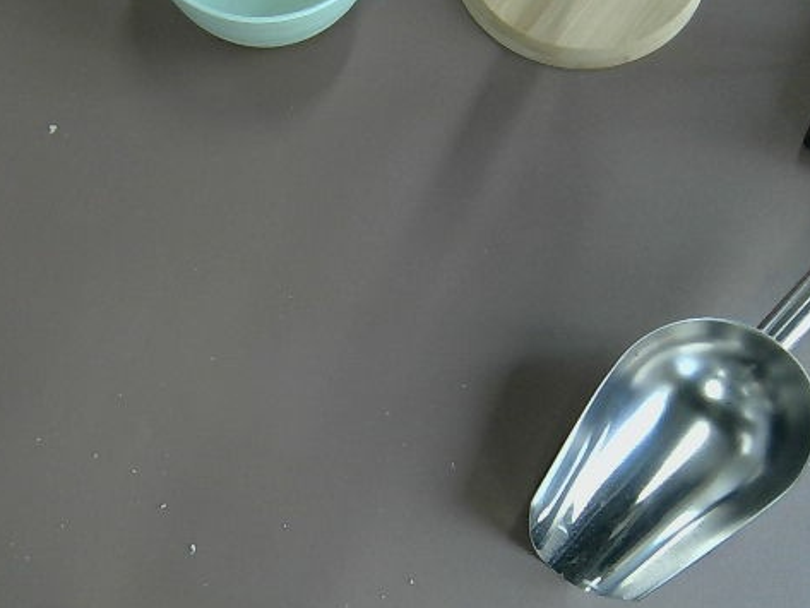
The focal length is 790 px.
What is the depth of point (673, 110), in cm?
45.0
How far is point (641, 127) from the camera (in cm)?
44.9
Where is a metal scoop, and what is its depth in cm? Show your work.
Position in the image: (696, 432)
Opposite edges: (652, 332), (778, 497)
Apparent size = sqrt((778 - 652)^2 + (497 - 332)^2) = 208 px
True size ≈ 9.6 cm
Distance from the camera = focal length * true size / apparent size = 790 * 9.6 / 208 = 36.5 cm
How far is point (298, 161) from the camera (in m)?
0.452
